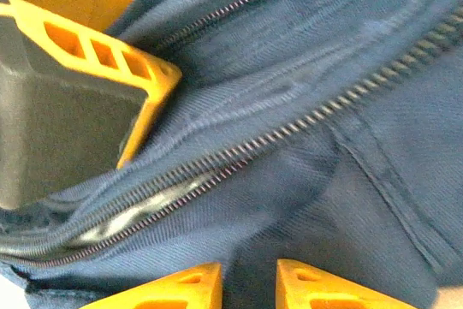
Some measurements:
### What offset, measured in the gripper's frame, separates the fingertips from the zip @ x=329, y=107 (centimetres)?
2.1 right, 4.3 up and 1.9 forward

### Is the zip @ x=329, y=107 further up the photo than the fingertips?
yes

